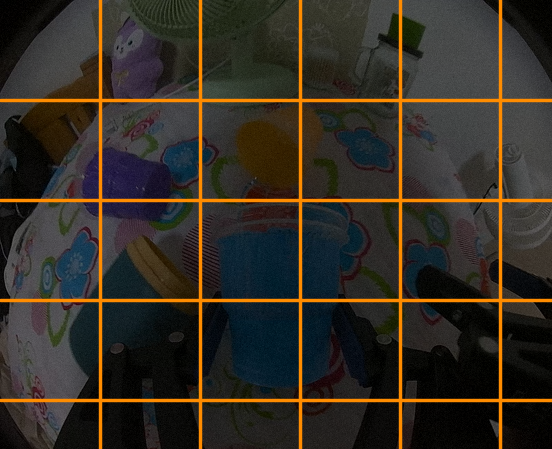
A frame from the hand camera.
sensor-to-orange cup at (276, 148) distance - 156 millimetres
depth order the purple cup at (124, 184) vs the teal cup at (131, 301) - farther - the purple cup
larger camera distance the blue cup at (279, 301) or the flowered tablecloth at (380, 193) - the flowered tablecloth
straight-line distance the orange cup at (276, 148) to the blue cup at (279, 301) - 119 millimetres
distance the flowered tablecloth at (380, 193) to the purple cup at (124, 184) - 243 millimetres
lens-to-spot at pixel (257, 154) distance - 172 millimetres
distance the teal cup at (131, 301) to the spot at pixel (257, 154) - 148 millimetres
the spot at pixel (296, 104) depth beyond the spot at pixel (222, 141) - 44 millimetres
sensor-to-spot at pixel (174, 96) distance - 288 millimetres
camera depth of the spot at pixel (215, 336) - 92 millimetres
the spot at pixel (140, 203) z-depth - 143 millimetres
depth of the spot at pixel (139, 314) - 96 millimetres
